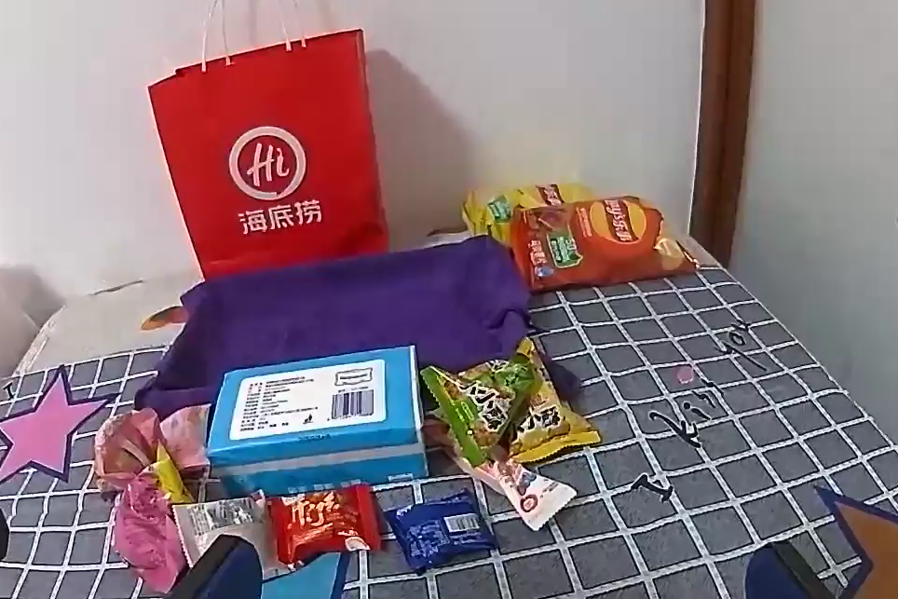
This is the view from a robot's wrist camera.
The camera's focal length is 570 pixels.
In a y-up frame laid over the photo, is the y component of the offset vector from the small blue packet at pixel (443, 528) toward the red snack pack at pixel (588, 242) negative or positive?
Positive
Cutting away the image from the top down, is the small blue packet at pixel (443, 528) gone before the red snack pack?
No
Which direction word would mislead someone about where the small blue packet at pixel (443, 528) is relative to the red snack pack, left or right?
Right
Measuring x from the photo's centre, increasing to the left, is the red snack pack's horizontal error negative or positive?
Negative
